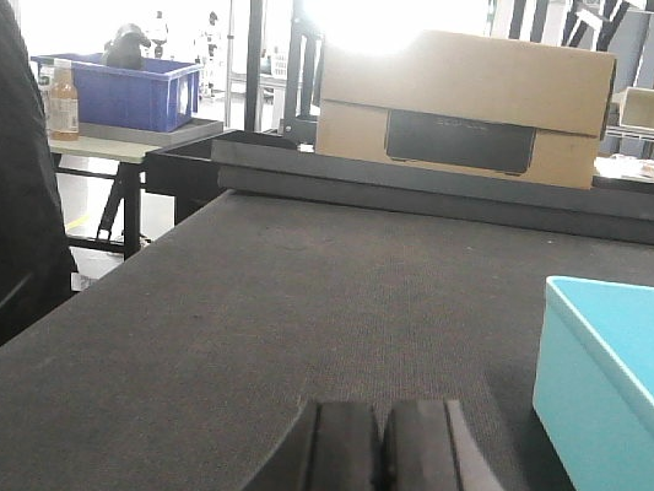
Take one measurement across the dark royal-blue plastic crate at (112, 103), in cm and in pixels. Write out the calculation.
Real size ~ 13.5 cm
Endpoints: (110, 125), (116, 68)
Size in pixels = sqrt((116 - 110)**2 + (125 - 68)**2) = 57 px
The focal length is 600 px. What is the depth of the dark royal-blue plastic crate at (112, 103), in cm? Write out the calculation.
Distance from the camera = focal length * real size / size in pixels = 600 * 13.5 / 57 = 142.1 cm
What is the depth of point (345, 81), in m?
0.94
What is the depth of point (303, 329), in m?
0.54
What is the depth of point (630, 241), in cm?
98.7
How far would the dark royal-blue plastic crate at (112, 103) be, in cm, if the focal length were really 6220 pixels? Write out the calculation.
Distance from the camera = focal length * real size / size in pixels = 6220 * 13.5 / 57 = 1473.2 cm
